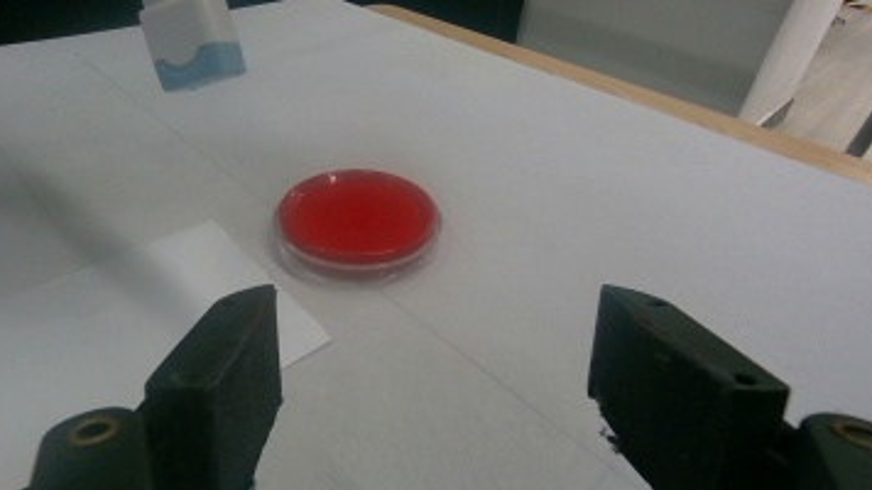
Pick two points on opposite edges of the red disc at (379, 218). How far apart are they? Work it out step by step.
True size ≈ 7.5 cm
Opposite edges: (278, 218), (437, 218)
Apparent size = 437 - 278 = 159 px
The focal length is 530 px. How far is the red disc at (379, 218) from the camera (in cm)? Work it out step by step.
Depth = focal length · true size / apparent size = 530 · 7.5 / 159 = 25.0 cm
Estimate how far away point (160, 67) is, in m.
0.16
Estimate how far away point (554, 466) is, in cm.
17.4
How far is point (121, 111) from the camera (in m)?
0.36
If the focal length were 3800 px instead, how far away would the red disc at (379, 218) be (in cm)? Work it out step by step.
Depth = focal length · true size / apparent size = 3800 · 7.5 / 159 = 179.2 cm
